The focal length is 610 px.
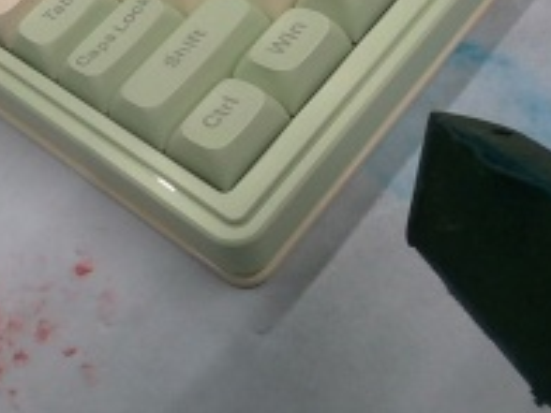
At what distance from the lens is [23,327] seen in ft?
0.470

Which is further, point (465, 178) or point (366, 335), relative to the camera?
point (366, 335)

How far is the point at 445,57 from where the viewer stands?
0.532ft

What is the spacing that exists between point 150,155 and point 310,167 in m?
0.035

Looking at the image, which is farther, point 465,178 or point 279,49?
point 279,49

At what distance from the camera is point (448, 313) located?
13.5 cm

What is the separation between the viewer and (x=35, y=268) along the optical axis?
150mm

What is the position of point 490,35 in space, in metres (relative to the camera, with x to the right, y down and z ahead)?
(0.053, -0.044, 0.167)

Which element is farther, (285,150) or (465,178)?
(285,150)

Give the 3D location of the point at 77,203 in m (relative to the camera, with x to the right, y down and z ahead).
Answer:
(-0.053, -0.001, 0.158)

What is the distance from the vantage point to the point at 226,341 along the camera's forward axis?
0.137 metres

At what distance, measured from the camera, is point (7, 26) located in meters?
0.150

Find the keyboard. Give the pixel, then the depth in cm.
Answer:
[217, 7], 14.4 cm

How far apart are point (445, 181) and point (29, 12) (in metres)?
0.115

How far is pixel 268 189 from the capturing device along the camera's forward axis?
130 millimetres

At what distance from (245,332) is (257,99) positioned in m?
0.051

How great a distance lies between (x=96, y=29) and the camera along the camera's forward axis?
14.5 centimetres

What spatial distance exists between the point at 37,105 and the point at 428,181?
0.095 metres
